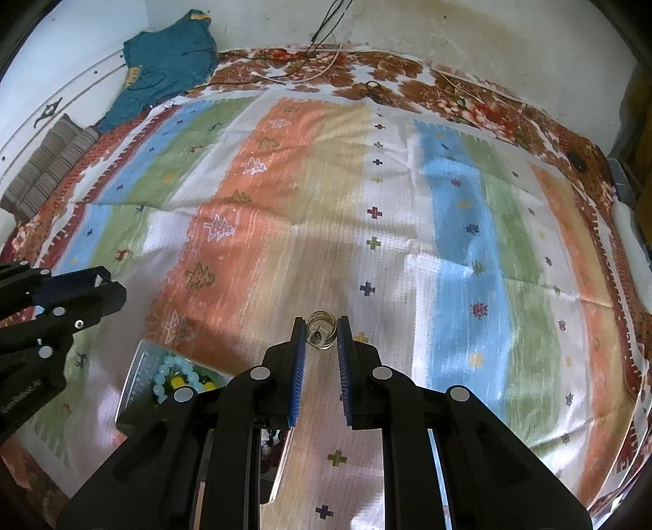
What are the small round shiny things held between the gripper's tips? Metal rings
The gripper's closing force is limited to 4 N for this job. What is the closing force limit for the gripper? The gripper's closing force is limited to 4 N.
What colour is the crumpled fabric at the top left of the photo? Dark teal
the surface at (324,80) further than 1000 mm from cam nope
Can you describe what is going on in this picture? A black two-fingered gripper is holding some small metal rings above a striped cloth spread over a floral-patterned one. A container with beads in it sits on the cloth, partly hidden behind the gripper. A bunched-up piece of fabric and a striped grey item lie near the far left edge.
